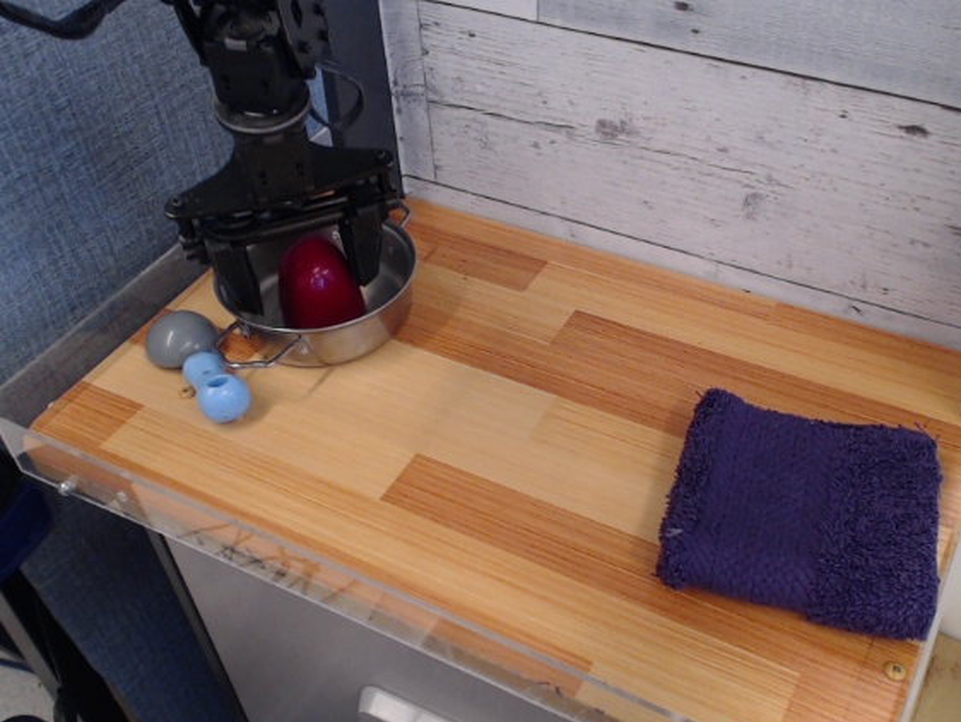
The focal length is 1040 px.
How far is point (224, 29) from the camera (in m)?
0.400
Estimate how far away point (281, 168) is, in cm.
44.5
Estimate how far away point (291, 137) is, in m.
0.435
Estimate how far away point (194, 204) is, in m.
0.455
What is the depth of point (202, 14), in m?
0.407
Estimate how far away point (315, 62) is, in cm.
42.2
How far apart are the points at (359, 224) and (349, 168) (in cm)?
2.6
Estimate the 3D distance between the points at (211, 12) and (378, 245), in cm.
12.8
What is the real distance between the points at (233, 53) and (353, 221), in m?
0.100
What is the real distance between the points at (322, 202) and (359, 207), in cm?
2.0
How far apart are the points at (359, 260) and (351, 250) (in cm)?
1.5
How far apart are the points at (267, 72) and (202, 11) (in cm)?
3.7
